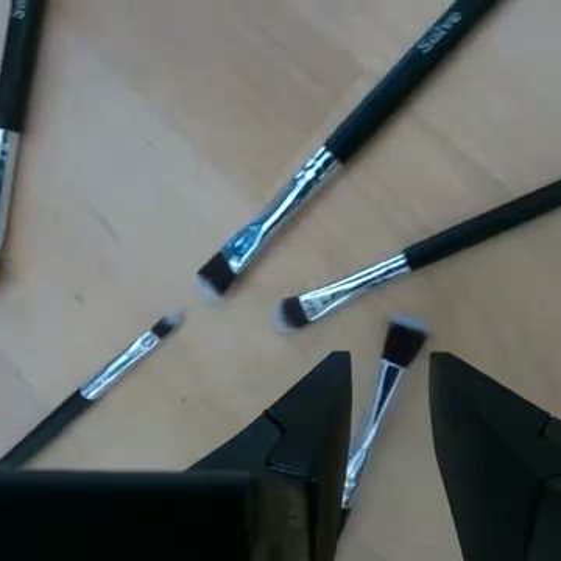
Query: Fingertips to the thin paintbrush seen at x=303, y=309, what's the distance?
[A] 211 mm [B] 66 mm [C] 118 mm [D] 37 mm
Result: D
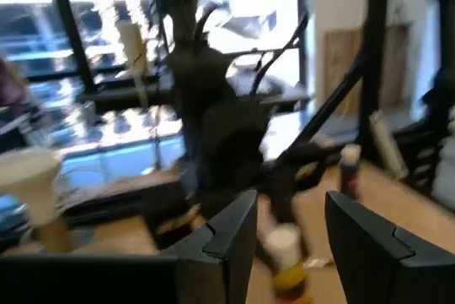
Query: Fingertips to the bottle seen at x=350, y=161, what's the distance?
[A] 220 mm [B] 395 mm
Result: B
